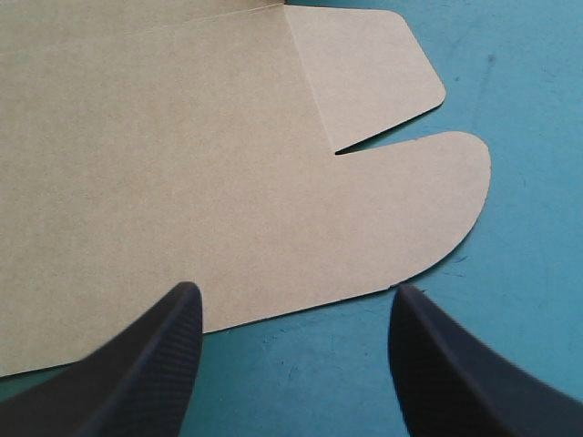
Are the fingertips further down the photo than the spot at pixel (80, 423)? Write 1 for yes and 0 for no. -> 0.
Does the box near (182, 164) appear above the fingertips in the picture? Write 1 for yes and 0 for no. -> 1.
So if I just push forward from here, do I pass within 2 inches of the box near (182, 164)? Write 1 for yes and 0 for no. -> 0
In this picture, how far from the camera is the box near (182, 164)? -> About 12.2 inches.
